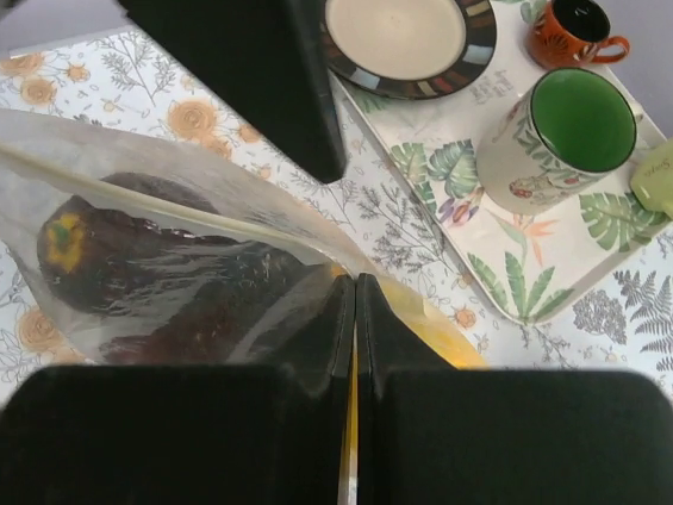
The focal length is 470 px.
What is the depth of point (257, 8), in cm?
10.9
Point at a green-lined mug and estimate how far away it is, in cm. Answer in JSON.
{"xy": [568, 132], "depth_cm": 44.2}
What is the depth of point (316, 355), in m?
0.083
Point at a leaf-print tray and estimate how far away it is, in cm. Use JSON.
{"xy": [534, 263], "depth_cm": 46.9}
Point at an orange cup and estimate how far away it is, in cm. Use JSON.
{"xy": [568, 33], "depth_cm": 49.5}
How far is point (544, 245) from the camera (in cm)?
47.7
